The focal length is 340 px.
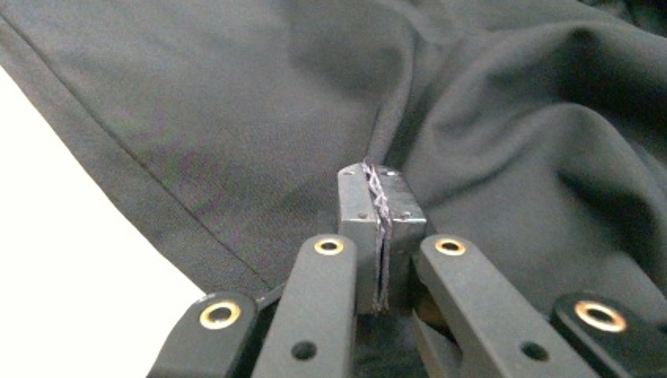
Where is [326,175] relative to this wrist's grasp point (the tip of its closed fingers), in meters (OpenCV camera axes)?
(-0.013, -0.008, 0.045)

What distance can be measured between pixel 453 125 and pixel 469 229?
0.05m

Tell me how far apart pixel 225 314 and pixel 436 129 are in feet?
0.46

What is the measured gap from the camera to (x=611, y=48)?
17.2 cm

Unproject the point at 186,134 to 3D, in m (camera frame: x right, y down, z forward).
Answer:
(-0.065, -0.024, 0.151)

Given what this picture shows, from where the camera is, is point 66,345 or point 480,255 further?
point 66,345

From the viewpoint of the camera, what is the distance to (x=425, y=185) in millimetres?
163

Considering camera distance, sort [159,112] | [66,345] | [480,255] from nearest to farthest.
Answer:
[480,255], [66,345], [159,112]

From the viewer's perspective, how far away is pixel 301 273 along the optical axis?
6.9 cm

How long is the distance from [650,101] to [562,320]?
0.18m

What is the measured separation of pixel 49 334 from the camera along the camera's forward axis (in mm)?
113

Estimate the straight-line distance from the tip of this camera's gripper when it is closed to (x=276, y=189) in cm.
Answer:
5.1

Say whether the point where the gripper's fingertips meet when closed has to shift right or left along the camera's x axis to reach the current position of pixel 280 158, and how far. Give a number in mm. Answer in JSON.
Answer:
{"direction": "left", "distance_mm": 34}

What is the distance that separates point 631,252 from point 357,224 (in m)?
0.15

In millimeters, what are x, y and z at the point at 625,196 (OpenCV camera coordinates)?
(131, 3, 153)

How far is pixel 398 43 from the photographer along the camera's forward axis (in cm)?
18.5

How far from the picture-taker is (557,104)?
0.613 feet

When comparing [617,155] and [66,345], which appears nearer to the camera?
[66,345]

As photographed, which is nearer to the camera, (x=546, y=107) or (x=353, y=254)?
(x=353, y=254)

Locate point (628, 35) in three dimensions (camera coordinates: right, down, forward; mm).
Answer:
(148, -77, 170)

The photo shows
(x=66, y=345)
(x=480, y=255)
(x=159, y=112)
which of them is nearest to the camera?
(x=480, y=255)

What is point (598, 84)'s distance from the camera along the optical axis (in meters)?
0.18

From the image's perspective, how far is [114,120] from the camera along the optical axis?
145 millimetres

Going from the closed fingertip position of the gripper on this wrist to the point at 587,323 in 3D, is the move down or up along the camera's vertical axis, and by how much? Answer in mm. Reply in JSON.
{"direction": "down", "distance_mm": 20}

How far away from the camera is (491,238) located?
154 mm

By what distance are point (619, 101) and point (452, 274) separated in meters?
0.18
